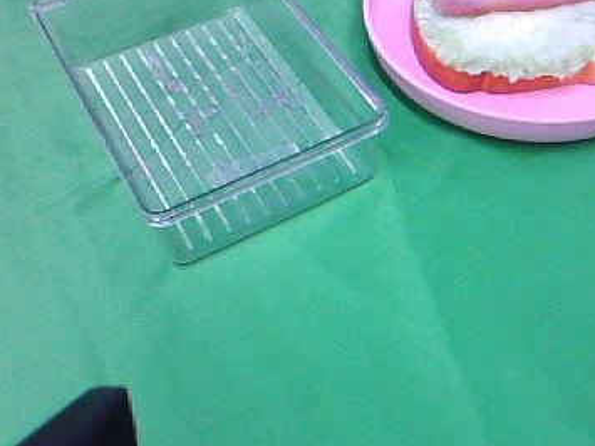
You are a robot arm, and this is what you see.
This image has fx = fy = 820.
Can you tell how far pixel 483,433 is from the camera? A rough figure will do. Roughly 36cm from the viewpoint.
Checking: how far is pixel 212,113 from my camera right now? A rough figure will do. That's 50cm.
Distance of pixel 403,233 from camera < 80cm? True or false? true
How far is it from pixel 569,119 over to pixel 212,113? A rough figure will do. Around 21cm, point to point.
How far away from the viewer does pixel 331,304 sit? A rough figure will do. Roughly 41cm from the viewpoint.
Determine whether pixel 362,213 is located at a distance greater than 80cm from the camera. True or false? false
